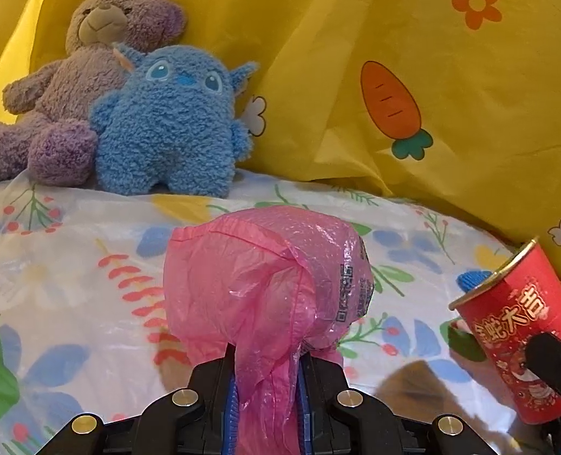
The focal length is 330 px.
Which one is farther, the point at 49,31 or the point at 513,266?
the point at 49,31

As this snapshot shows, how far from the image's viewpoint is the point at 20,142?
315 mm

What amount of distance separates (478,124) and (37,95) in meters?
0.668

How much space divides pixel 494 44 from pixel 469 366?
42.6cm

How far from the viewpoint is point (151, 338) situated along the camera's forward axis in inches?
7.72

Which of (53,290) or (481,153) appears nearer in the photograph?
(53,290)

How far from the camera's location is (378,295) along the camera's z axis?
0.304 metres

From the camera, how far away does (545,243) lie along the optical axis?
43.3 centimetres

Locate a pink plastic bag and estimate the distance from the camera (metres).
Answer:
(266, 283), 0.085 metres

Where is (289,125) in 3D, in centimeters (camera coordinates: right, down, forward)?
(1.3, -13.1, 40.9)

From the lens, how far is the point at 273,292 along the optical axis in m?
0.083

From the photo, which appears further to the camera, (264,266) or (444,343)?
(444,343)

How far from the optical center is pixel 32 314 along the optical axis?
0.175 meters

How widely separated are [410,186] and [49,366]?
20.35 inches

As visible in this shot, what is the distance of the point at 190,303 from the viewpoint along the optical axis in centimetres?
10.6

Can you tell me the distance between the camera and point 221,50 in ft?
1.365

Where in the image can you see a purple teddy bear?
(77,83)

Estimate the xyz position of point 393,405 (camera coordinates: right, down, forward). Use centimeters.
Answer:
(8.0, 12.0, 19.3)

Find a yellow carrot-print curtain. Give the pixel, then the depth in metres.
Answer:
(434, 46), 0.399 metres

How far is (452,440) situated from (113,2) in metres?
0.582

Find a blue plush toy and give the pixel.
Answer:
[169, 122]
